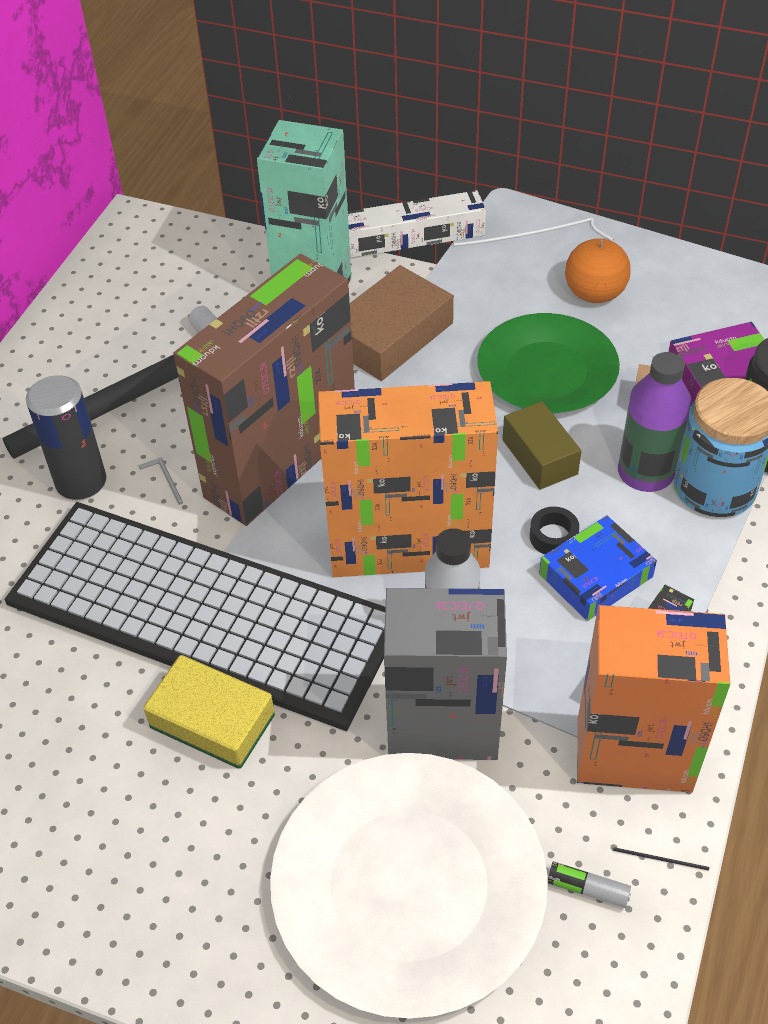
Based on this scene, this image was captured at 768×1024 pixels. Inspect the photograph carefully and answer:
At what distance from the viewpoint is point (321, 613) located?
3.968 ft

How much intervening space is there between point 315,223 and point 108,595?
46.1 centimetres

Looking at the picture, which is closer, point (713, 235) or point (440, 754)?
point (440, 754)

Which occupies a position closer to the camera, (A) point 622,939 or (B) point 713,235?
(A) point 622,939

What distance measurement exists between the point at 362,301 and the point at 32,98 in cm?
42.1

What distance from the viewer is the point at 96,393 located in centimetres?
138.9

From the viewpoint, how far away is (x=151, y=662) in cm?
120.3

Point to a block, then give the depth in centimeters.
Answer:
(541, 445), 130.5 centimeters

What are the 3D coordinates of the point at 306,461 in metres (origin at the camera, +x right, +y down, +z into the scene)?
(-0.079, -0.052, 1.329)

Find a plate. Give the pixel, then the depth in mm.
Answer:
[548,362], 1428 mm

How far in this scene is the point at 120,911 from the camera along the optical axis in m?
1.05

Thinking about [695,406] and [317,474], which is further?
[317,474]

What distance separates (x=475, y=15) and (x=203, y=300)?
1.652 feet

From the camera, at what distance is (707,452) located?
122.4 cm

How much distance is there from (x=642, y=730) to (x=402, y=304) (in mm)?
599

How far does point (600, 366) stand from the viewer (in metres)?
1.41

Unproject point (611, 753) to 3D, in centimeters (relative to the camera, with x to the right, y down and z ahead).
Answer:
(18.7, 19.8, 106.6)

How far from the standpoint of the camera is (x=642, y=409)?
123.6 centimetres

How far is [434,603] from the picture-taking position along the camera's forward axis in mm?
1031
